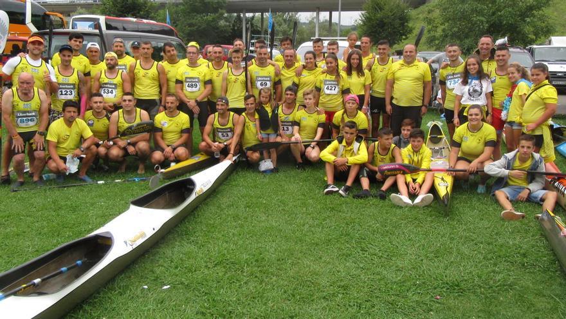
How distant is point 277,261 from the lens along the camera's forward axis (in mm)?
3752

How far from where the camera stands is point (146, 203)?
4.56 meters

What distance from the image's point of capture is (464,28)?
63.4 feet

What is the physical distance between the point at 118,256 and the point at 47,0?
62203 mm

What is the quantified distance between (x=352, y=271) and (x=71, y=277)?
7.42 ft

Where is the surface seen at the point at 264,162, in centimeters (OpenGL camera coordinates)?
(-28, -5, -652)

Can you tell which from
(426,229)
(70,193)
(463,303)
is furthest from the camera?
(70,193)

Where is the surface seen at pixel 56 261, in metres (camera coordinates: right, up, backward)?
(-1.76, -0.80, -3.31)

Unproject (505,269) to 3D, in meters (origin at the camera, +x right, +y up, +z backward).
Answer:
(1.90, -0.93, -3.62)

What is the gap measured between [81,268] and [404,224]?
3.12 m

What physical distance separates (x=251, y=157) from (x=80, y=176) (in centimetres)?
251

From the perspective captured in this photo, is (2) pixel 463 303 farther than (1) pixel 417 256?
No

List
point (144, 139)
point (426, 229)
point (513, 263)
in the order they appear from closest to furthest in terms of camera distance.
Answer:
point (513, 263) < point (426, 229) < point (144, 139)

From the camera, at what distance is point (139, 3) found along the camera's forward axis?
33.2 meters

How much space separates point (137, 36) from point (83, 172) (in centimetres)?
374

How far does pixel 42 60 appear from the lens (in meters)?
6.19

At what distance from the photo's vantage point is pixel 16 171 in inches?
231

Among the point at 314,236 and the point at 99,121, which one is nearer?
the point at 314,236

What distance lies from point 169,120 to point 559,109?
10.1 meters

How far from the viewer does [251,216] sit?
188 inches

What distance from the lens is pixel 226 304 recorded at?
3139 millimetres

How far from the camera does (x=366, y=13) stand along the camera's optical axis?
3175 cm
